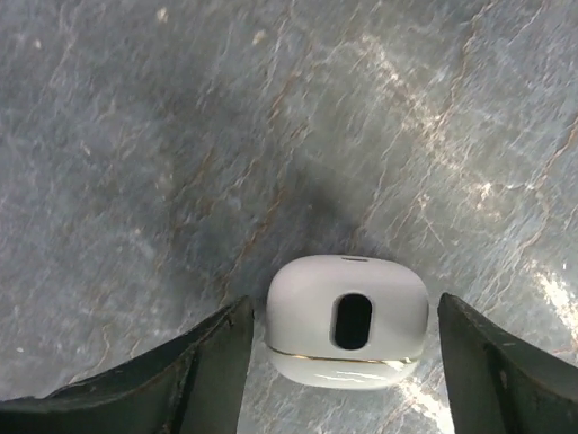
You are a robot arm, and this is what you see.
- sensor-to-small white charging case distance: 0.138 metres
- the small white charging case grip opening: 0.051 metres
